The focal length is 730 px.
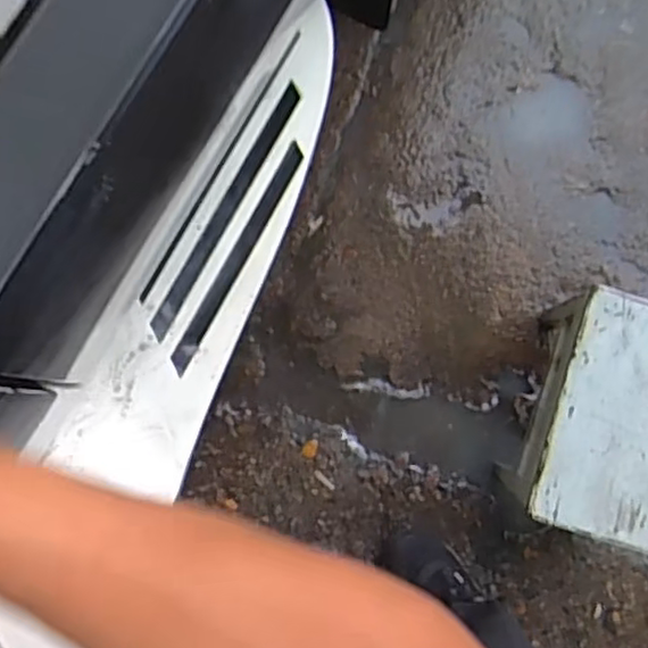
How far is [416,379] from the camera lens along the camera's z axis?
4.190 ft

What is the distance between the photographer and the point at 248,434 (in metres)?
1.27

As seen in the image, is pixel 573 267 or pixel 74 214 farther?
pixel 573 267

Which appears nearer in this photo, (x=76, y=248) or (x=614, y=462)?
(x=76, y=248)

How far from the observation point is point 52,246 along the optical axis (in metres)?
0.59

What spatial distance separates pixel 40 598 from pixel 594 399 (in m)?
0.79

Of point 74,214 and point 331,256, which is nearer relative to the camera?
point 74,214

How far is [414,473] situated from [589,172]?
0.63 meters

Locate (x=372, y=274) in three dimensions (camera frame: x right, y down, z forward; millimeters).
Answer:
(87, -88, 1292)

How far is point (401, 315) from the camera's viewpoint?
1279 millimetres

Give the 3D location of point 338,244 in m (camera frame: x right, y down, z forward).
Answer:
(0.027, -0.141, 1.303)

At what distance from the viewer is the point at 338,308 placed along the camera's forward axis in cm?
129.3

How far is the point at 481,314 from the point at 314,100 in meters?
0.50

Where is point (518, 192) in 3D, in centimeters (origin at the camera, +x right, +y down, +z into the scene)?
(35.5, -24.0, 129.6)

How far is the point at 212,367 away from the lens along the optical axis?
3.046 feet

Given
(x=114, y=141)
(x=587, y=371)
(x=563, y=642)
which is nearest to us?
(x=114, y=141)

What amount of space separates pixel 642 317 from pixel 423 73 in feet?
2.09

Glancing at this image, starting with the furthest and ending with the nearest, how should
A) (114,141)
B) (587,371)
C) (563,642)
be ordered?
(563,642)
(587,371)
(114,141)

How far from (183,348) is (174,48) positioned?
0.42 metres

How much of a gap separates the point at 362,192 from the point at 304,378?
0.34 m

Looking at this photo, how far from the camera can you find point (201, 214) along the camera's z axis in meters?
0.95

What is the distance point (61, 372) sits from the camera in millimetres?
708

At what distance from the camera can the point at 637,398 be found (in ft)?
3.07
